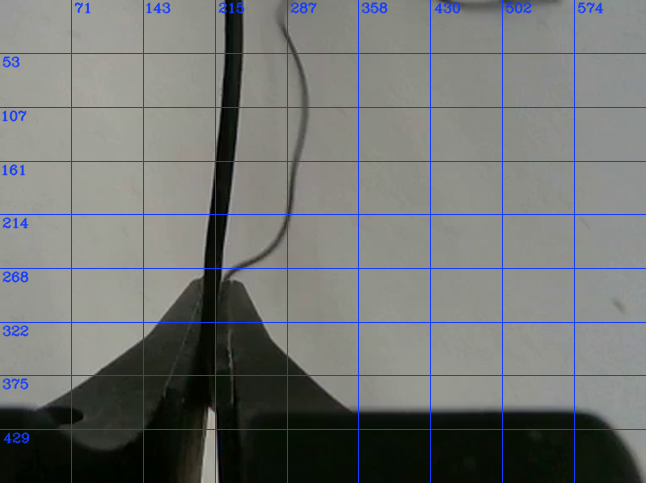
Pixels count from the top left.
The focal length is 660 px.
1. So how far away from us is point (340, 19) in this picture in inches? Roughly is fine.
17 in.
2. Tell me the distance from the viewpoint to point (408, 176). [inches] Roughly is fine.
16 in.
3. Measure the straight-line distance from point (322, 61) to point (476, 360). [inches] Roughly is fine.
8 in.
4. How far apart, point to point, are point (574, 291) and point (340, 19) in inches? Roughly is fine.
9 in.
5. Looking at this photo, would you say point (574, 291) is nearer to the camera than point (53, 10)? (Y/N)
N.
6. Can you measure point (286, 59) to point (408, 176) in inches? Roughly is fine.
4 in.
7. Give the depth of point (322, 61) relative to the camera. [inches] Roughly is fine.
17 in.
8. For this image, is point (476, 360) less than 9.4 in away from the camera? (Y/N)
N.
